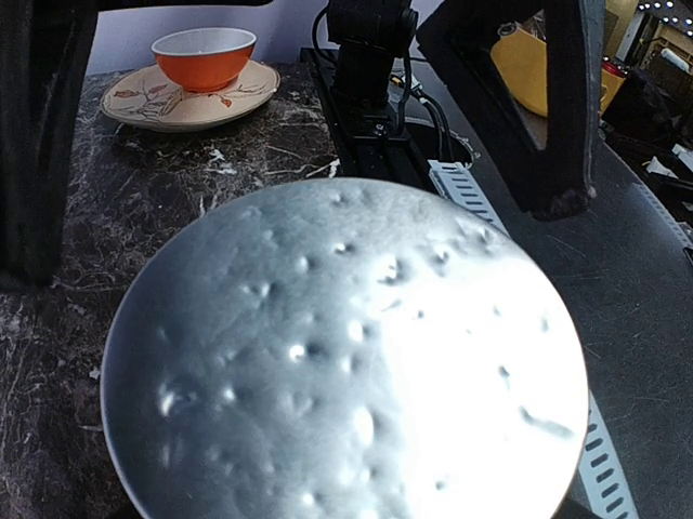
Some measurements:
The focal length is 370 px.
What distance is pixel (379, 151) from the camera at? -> 349 mm
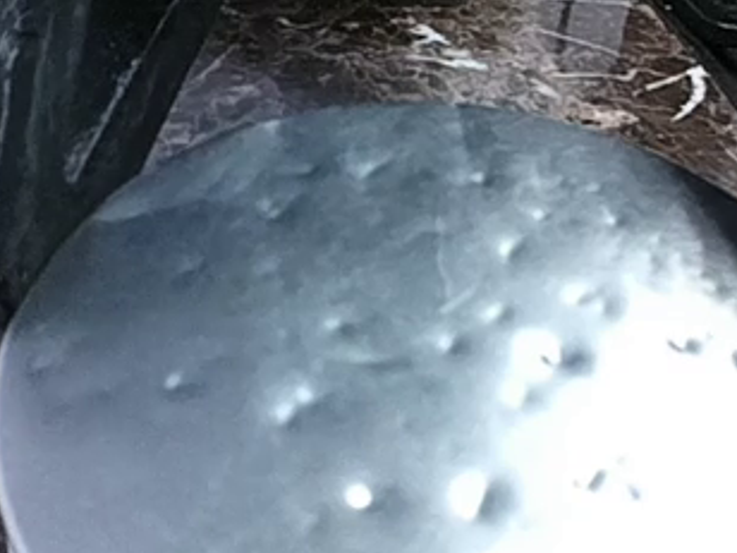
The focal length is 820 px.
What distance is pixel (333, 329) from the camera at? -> 69 mm
